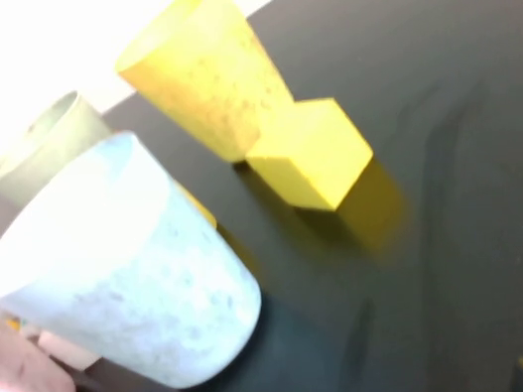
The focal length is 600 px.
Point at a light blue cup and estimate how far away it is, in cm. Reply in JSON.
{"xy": [130, 266], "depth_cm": 19.3}
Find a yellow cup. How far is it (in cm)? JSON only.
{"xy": [203, 73], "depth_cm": 31.1}
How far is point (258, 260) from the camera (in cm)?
27.3
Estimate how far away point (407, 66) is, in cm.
30.5
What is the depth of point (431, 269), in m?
0.203
